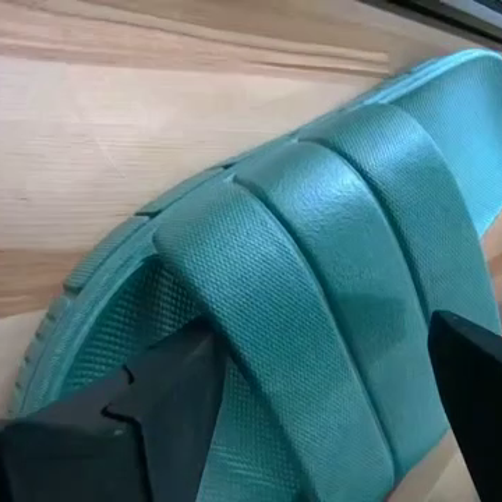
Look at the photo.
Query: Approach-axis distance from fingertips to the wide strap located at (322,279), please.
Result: 5 mm
